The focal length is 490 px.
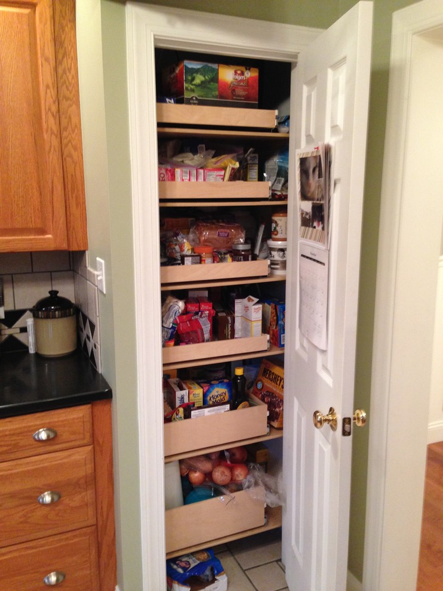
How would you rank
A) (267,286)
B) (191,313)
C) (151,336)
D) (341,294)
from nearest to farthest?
(341,294) → (151,336) → (191,313) → (267,286)

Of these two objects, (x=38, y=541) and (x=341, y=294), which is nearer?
(x=341, y=294)

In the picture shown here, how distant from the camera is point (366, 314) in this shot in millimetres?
1572

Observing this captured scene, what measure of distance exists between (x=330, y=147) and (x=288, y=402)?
3.07ft

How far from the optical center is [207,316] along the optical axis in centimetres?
182

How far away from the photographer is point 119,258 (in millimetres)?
1440

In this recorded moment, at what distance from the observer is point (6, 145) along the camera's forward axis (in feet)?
5.35

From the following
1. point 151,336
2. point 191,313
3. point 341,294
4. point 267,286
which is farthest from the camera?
point 267,286

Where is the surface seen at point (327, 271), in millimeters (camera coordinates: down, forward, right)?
(-64, 1335, 287)

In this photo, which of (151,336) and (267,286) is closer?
(151,336)

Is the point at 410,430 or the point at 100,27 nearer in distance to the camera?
the point at 100,27

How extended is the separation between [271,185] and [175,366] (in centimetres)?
78

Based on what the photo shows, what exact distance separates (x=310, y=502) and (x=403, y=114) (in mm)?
1211

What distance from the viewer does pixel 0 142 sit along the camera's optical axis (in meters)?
1.62

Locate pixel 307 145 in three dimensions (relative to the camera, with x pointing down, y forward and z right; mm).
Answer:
(-450, 1481, 260)

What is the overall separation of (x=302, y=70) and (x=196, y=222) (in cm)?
65

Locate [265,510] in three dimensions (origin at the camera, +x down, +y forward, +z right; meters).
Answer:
(0.89, 2.04, 0.18)

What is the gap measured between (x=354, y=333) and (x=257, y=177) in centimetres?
89

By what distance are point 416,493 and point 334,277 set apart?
85 centimetres

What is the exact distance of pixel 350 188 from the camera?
1.19m

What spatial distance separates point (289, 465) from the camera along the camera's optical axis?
179 centimetres

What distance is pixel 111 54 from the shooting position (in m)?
1.33

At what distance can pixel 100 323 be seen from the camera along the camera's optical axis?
5.52ft
